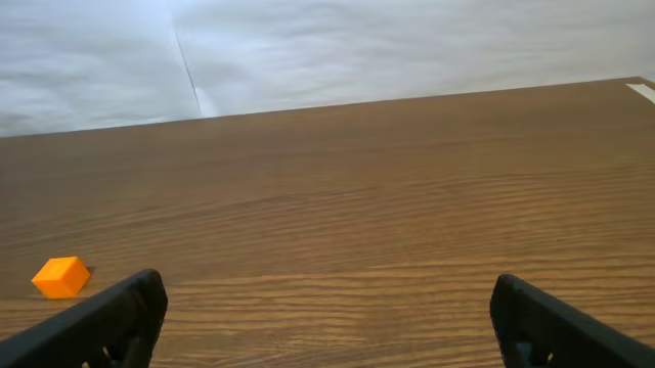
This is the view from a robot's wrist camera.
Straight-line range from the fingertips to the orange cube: 31.3 centimeters.
